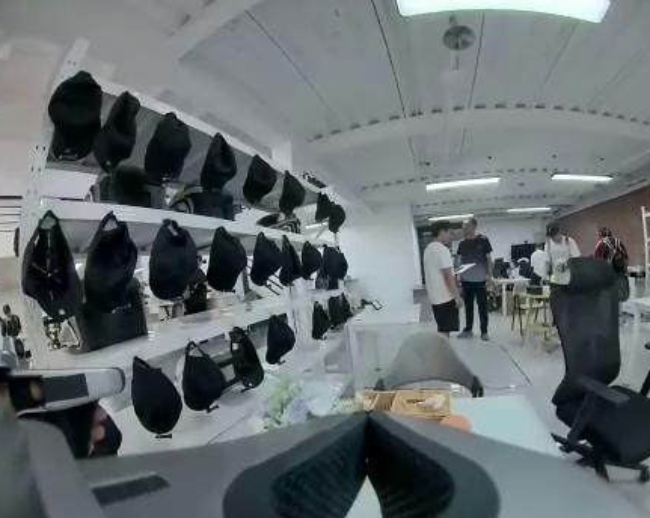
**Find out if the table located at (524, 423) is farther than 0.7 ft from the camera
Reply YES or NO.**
YES

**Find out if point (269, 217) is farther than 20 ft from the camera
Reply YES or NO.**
NO

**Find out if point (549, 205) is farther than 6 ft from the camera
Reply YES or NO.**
YES

